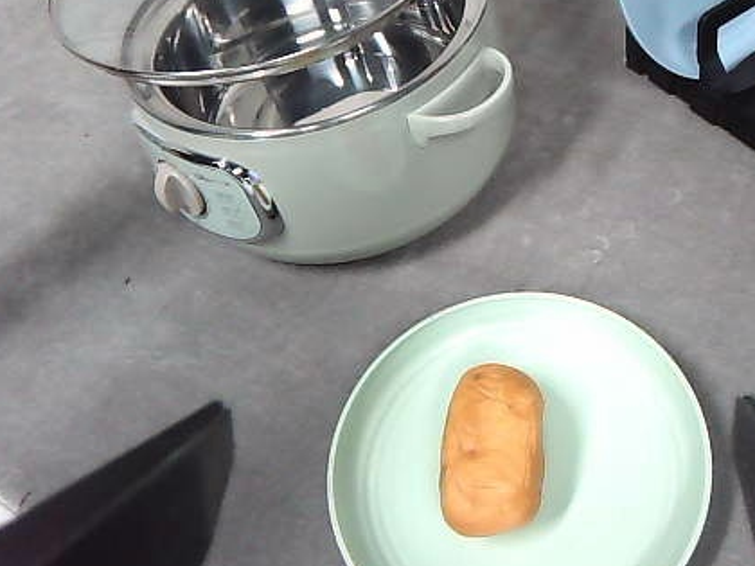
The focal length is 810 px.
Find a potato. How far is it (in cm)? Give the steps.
Pixel: (493, 432)
Opposite edges: (492, 363), (492, 534)
Apparent size = 534 - 363 = 171 px
True size: about 8.5 cm
Distance = focal length * true size / apparent size = 810 * 8.5 / 171 = 40.3 cm
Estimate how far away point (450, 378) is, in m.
0.475
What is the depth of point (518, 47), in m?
0.678
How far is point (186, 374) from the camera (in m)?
0.516
